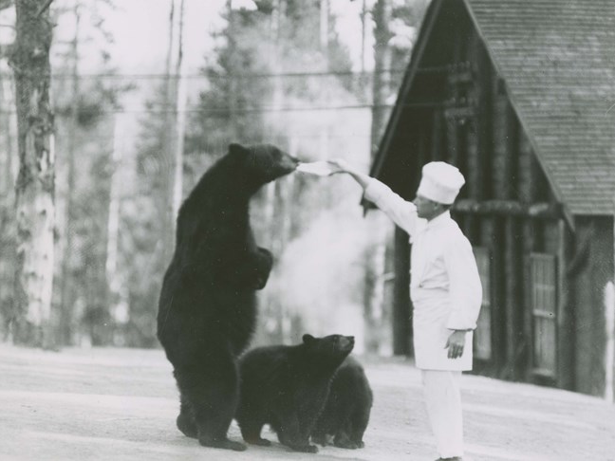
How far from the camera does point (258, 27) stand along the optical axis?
47.4 meters

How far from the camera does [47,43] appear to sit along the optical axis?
1972cm

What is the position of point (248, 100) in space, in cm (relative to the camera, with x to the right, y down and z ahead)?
(-226, -498, 4619)

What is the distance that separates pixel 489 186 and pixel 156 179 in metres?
33.0

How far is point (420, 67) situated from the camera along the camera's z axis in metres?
23.7

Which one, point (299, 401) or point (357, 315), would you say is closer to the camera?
point (299, 401)

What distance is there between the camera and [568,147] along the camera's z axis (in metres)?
18.4

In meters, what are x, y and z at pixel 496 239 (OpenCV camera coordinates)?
(3.39, 0.16, 21.66)

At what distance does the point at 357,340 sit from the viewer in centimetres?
5191

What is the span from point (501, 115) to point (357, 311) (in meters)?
33.2

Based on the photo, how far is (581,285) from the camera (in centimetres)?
1850

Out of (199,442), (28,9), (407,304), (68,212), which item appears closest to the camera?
(199,442)

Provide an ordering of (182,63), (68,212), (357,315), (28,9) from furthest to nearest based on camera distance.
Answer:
1. (357,315)
2. (68,212)
3. (182,63)
4. (28,9)

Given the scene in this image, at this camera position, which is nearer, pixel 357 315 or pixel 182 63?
pixel 182 63

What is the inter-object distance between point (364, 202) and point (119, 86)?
2384 cm

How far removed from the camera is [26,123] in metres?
19.8

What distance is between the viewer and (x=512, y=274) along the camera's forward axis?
2100cm

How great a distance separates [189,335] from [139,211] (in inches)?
1837

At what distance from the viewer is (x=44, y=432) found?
9.12m

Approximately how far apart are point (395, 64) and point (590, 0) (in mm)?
26554

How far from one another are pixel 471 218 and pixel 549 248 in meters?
2.70

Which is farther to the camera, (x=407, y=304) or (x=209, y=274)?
(x=407, y=304)

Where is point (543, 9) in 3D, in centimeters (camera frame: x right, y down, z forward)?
(410, -385, 2103)
